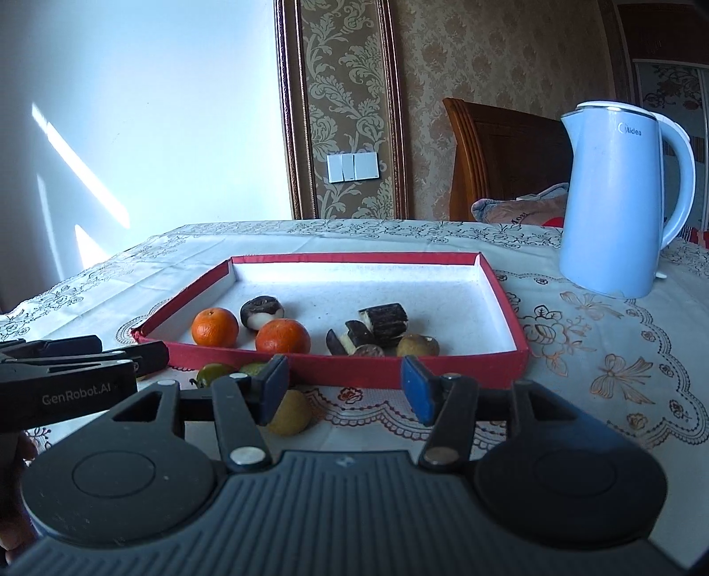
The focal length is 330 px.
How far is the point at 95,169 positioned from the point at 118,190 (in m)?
0.117

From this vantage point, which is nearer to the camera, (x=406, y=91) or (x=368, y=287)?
(x=368, y=287)

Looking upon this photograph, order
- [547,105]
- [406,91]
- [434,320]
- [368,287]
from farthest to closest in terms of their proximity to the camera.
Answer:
[547,105] > [406,91] > [368,287] > [434,320]

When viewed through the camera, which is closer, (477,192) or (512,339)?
(512,339)

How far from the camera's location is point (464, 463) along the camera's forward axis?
0.054 meters

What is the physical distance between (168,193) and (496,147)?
122.7 cm

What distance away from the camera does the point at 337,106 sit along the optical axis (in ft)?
3.114

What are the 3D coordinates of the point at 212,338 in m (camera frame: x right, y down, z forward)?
(-0.114, 0.050, 0.266)

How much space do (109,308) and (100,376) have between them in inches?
13.42

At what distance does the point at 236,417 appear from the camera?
0.069 metres

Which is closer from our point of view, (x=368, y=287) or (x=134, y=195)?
(x=368, y=287)

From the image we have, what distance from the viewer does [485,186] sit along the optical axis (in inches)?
44.99

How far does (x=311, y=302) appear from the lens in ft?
1.163

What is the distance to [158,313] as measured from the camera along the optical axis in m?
0.293

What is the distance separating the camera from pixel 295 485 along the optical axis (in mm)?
48

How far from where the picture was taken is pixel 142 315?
1.182ft

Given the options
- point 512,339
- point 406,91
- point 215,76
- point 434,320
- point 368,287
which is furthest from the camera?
point 406,91

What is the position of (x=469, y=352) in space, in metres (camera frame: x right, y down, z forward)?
(0.101, 0.059, 0.251)

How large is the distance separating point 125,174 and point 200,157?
0.848 ft

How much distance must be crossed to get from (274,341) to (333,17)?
108.5 centimetres

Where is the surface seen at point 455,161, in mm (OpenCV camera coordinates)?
(430, -460, 1171)

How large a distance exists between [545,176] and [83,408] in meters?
1.711

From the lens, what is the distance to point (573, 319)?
0.875ft
